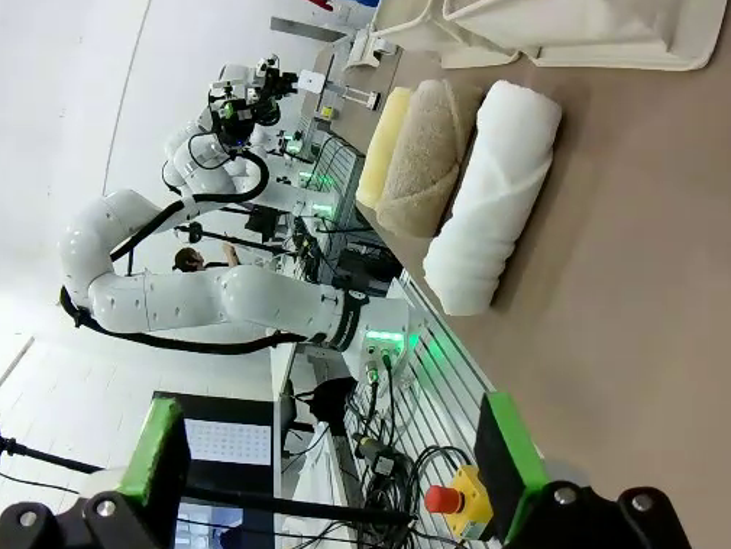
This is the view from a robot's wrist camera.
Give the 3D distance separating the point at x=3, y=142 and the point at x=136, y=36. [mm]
1608
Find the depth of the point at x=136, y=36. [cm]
421.1
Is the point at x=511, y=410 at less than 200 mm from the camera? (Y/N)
Y
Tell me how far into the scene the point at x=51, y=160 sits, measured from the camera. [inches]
166.4
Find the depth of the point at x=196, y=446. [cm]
124.1
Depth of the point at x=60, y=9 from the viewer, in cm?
386.4
